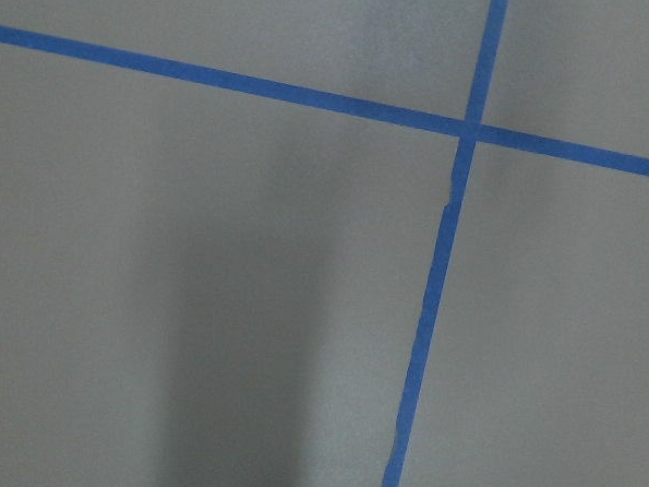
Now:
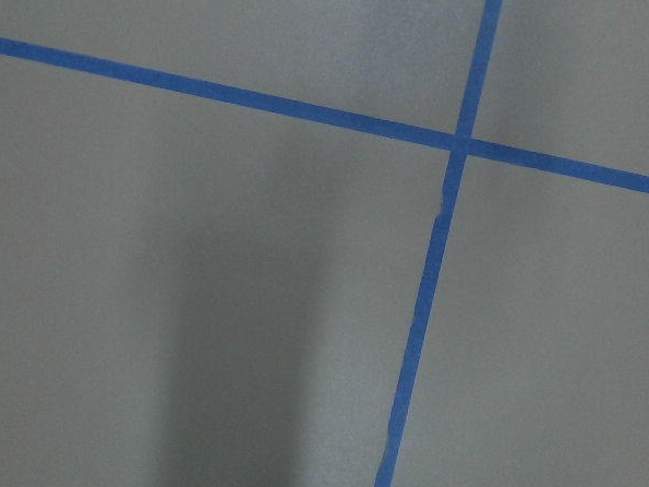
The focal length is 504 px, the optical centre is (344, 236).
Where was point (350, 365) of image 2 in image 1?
[357, 359]
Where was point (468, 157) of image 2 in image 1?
[478, 144]
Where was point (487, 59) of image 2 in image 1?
[496, 42]
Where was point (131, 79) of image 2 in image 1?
[129, 65]
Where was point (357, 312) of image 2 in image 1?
[363, 305]
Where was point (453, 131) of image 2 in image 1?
[462, 117]
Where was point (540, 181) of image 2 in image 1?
[552, 168]
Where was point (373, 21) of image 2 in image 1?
[378, 3]
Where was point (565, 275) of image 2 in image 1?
[579, 265]
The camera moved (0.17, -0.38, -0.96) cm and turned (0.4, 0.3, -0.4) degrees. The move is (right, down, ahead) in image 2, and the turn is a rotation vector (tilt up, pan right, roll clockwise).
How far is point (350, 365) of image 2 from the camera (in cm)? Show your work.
Match in image 1: (357, 359)
Lens distortion: small
With the camera's turn undone = (357, 359) rotated by (-0.4, -0.3, 0.4) degrees = (354, 363)
Parallax in x = 354 - 350 = 4 px, too small to triangulate
Estimated depth ≈ 31.1 cm
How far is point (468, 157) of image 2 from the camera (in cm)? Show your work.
Match in image 1: (478, 144)
Lens distortion: small
With the camera's turn undone = (478, 144) rotated by (-0.4, -0.3, 0.4) degrees = (476, 149)
Parallax in x = 476 - 468 = 8 px, too small to triangulate
Estimated depth ≈ 30.7 cm
